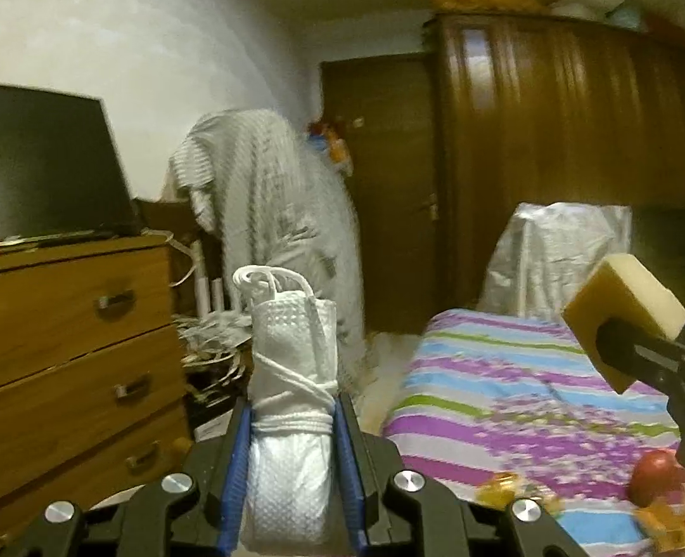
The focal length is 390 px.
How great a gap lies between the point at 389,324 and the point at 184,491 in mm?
2747

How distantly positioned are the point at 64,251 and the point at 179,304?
730mm

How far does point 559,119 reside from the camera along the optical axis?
184.5 cm

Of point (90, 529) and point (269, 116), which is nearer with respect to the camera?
point (90, 529)

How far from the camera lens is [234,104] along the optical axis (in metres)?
1.764

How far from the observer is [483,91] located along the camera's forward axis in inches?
76.99

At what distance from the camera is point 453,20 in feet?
6.304

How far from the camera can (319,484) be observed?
0.291ft

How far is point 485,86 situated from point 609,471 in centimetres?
210.2

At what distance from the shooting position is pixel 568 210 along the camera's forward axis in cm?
161.7

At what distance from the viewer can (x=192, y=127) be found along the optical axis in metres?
1.464

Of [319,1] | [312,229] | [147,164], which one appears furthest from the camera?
[319,1]

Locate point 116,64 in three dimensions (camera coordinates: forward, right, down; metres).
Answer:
(1.031, -0.739, -0.767)

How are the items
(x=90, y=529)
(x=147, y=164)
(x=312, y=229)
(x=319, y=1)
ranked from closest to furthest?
(x=90, y=529) < (x=147, y=164) < (x=312, y=229) < (x=319, y=1)

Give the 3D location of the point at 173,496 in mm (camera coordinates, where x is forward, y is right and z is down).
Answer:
(64, -33, 44)

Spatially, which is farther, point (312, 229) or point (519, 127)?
point (519, 127)

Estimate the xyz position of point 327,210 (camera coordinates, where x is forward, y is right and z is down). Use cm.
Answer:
(189.3, -6.7, -33.1)

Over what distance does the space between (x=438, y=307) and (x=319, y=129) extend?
148.7 cm

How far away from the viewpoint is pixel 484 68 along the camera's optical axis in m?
1.931

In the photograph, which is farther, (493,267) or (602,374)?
(493,267)

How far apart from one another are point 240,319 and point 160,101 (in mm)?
895

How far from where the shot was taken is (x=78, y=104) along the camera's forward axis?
0.880m

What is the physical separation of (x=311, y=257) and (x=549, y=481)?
1143mm
